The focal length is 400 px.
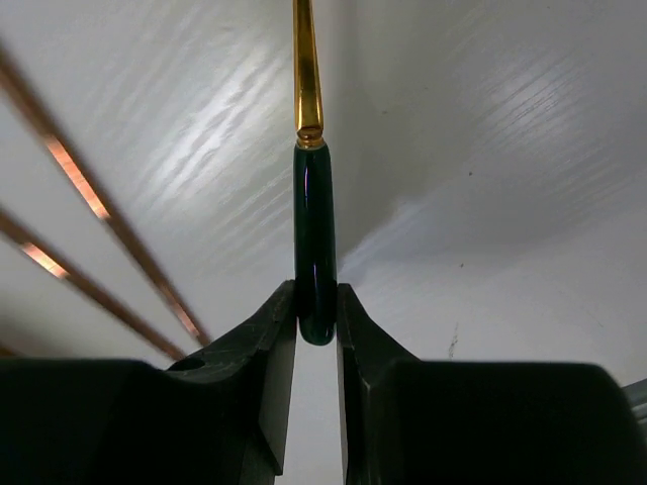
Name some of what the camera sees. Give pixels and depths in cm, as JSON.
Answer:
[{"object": "gold-shafted utensil", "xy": [313, 222], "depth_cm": 12.5}, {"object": "chopsticks", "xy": [111, 227], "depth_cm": 16.0}]

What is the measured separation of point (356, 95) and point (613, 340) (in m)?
0.16

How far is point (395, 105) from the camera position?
0.12 meters

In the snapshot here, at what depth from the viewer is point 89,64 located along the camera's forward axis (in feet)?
0.41

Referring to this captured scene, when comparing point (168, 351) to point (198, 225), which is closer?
point (198, 225)

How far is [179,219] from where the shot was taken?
156 millimetres

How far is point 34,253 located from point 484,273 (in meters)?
0.19

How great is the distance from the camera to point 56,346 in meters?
0.21

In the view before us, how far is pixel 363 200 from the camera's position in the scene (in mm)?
145

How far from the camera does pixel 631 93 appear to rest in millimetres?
118

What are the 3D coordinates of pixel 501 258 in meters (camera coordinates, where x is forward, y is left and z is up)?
(0.155, -0.066, -0.007)

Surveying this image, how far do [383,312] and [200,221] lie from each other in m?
0.09

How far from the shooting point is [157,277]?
17.4 cm

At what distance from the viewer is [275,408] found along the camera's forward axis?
0.09 m

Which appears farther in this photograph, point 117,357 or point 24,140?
point 117,357

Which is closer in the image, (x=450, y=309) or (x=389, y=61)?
(x=389, y=61)

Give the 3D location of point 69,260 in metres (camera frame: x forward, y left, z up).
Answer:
(0.172, 0.115, -0.009)
